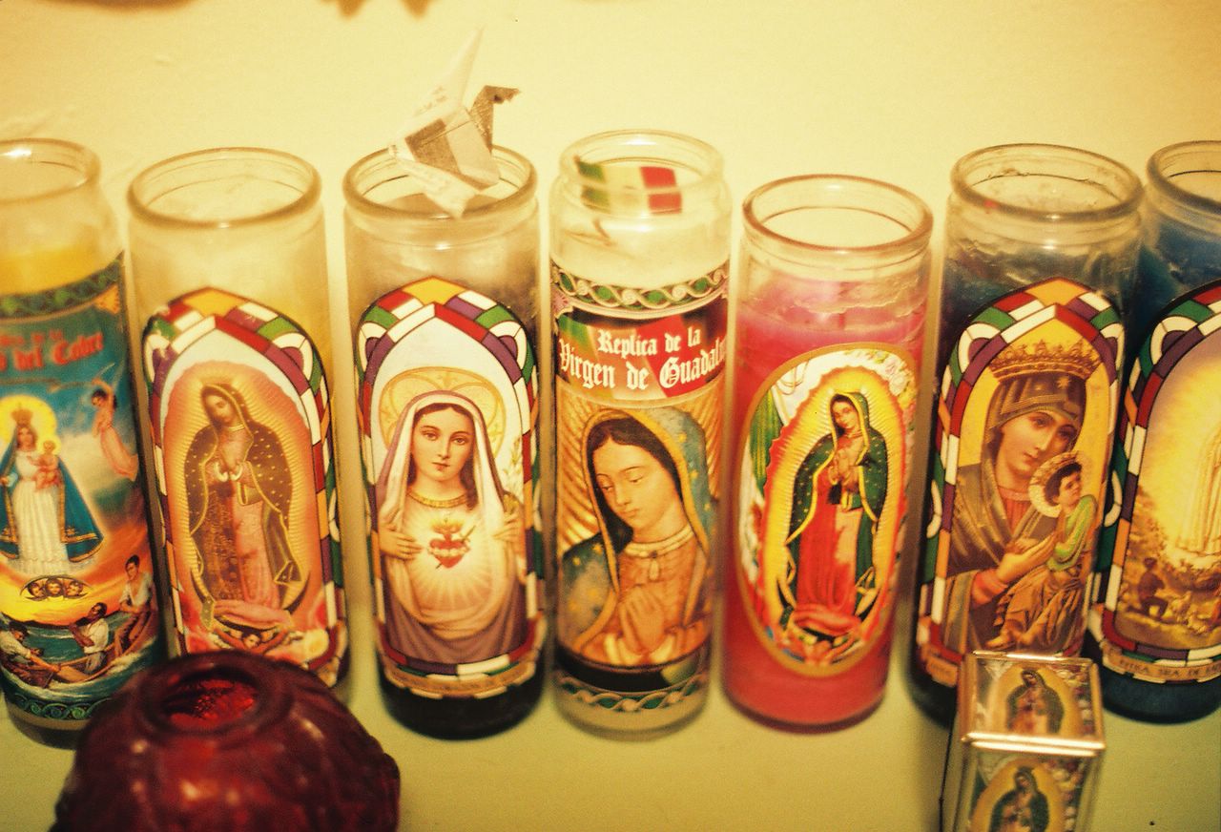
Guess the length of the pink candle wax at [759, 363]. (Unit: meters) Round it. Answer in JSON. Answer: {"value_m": 0.15}
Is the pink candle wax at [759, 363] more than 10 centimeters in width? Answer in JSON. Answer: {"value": false}
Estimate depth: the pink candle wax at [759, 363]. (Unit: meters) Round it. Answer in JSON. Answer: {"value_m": 0.71}
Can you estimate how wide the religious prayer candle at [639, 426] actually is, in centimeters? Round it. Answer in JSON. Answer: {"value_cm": 6}
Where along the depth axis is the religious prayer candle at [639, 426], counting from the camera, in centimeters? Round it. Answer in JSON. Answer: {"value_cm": 71}
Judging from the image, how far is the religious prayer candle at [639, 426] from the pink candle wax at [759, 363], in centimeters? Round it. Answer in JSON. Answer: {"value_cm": 5}
